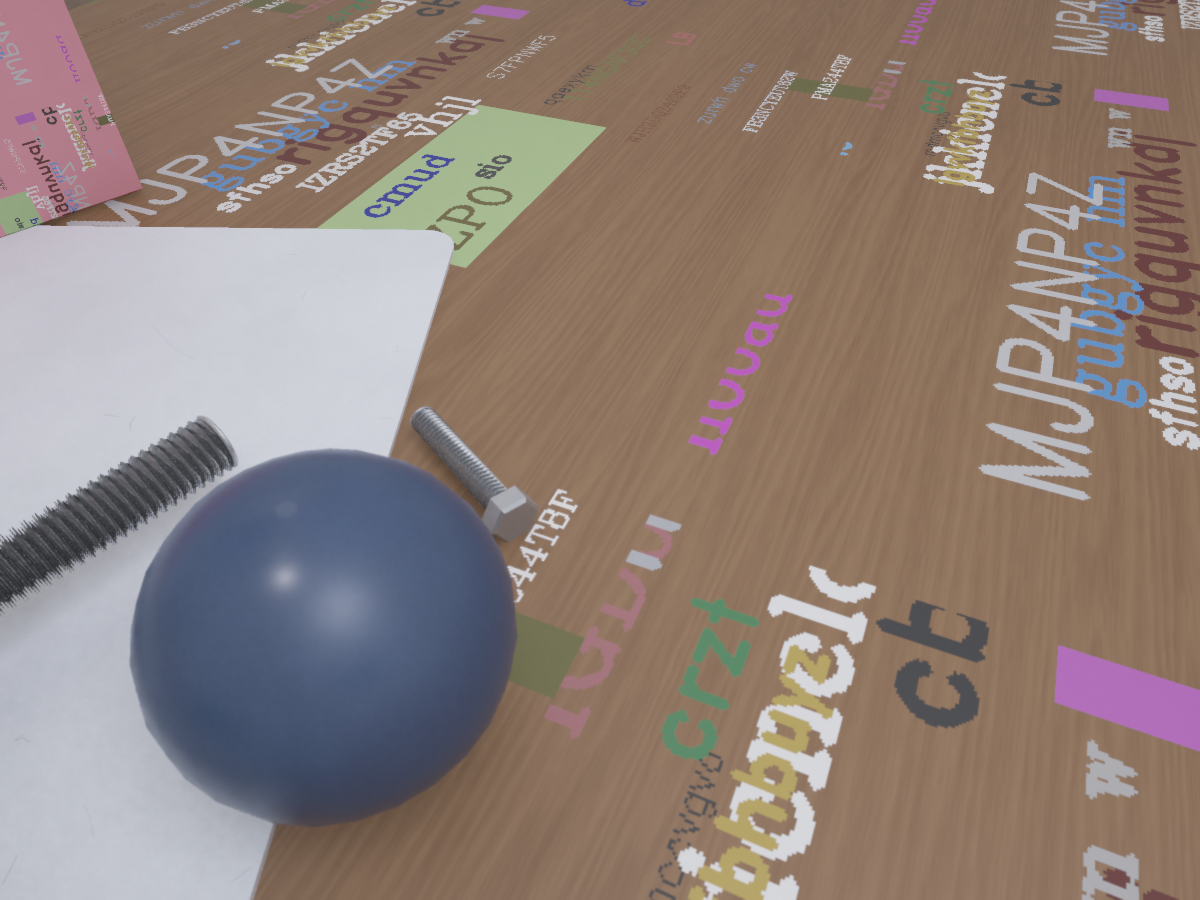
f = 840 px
Q1. How far is it from the bolt at (486, 489) over to the ball at (323, 637) in inches?
A1. 3.7

Q2. Which is further off, the bolt at (486, 489) or the ball at (323, 637)?
A2. bolt

Q3. Please tell me the depth of the point at (162, 430) as seen from the camera. In inches, please.
A3. 9.6

